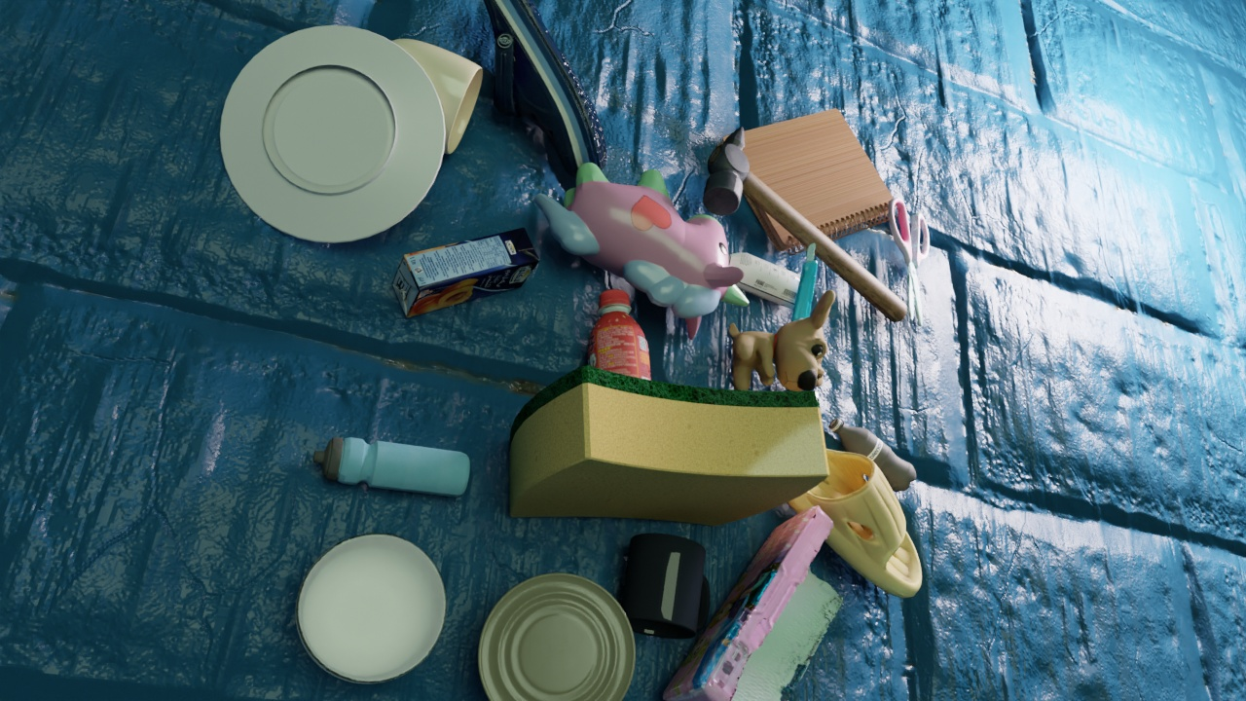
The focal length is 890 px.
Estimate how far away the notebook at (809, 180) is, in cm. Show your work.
Edges: (750, 205), (874, 166)
Actual span across the view: about 16.6 cm
Span in pixels = sqrt((874 - 750)^2 + (205 - 166)^2) = 130 px
Distance = focal length * actual span / span in pixels = 890 * 16.6 / 130 = 113.6 cm
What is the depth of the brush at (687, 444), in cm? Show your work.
Edges: (510, 440), (826, 452)
Actual span across the view: about 28.1 cm
Span in pixels = sqrt((826 - 510)^2 + (452 - 440)^2) = 316 px
Distance = focal length * actual span / span in pixels = 890 * 28.1 / 316 = 79.1 cm
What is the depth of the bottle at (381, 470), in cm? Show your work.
Edges: (313, 457), (469, 475)
Actual span across the view: about 13.7 cm
Span in pixels = sqrt((469 - 313)^2 + (475 - 457)^2) = 157 px
Distance = focal length * actual span / span in pixels = 890 * 13.7 / 157 = 77.7 cm
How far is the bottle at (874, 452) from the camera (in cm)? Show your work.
Edges: (832, 419), (910, 483)
Actual span across the view: about 11.2 cm
Span in pixels = sqrt((910 - 832)^2 + (483 - 419)^2) = 101 px
Distance = focal length * actual span / span in pixels = 890 * 11.2 / 101 = 98.7 cm
